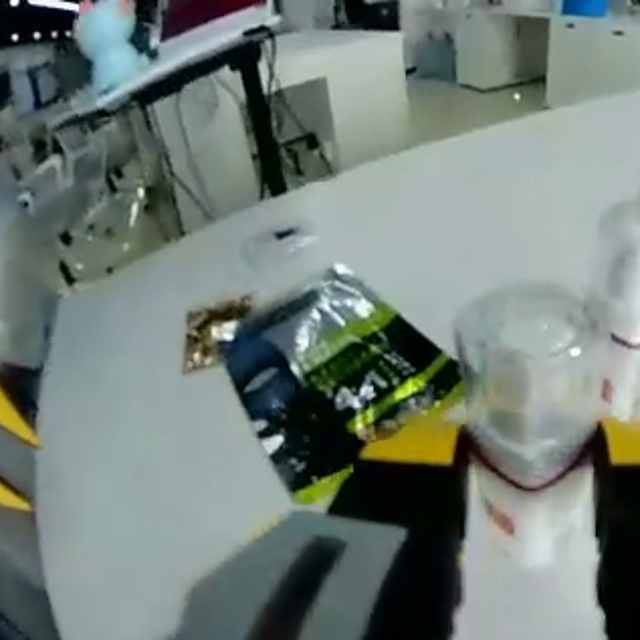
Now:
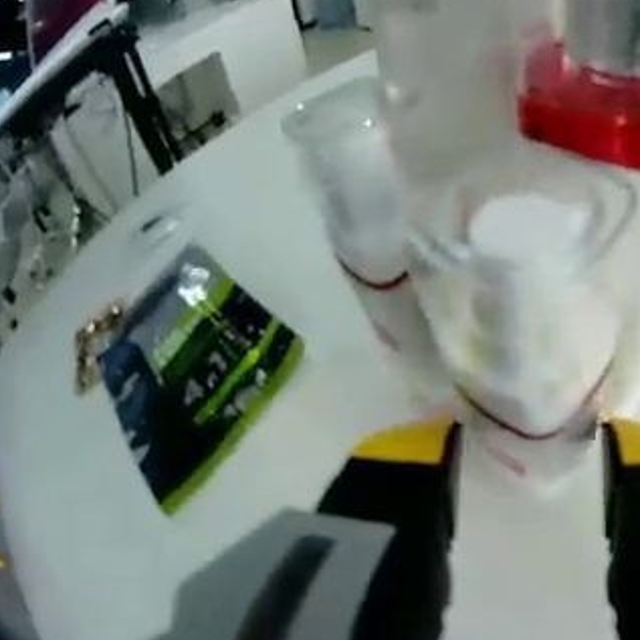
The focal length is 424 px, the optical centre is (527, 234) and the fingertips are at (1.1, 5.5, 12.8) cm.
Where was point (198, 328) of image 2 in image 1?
[354, 345]
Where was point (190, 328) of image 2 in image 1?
[344, 343]
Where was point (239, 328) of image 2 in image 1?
[402, 354]
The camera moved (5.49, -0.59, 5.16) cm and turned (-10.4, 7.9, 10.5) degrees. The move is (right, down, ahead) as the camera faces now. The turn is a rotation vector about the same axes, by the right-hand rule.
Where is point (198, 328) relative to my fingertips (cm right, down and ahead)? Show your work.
Same point in image 1: (354, 345)
Lens distortion: too large to triangulate
Depth by eye ~ 17.8 cm
Right of the camera ~ -18.2 cm
Down from the camera ~ 5.2 cm
Offset = (right, down, depth) - fingertips = (-18.2, 5.2, 17.8) - (1.1, 5.5, 12.8) = (-19.3, -0.3, 5.0) cm
Between the fingers? no
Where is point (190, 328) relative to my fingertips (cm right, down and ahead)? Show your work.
Same point in image 1: (344, 343)
Lens distortion: too large to triangulate
Depth by eye ~ 17.8 cm
Right of the camera ~ -19.0 cm
Down from the camera ~ 5.3 cm
Offset = (right, down, depth) - fingertips = (-19.0, 5.3, 17.8) - (1.1, 5.5, 12.8) = (-20.1, -0.2, 5.0) cm
Between the fingers? no
